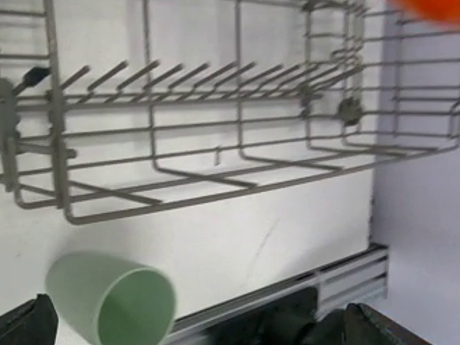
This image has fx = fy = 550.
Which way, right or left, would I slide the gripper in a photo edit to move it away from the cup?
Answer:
Right
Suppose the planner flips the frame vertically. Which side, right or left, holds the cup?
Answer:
Left
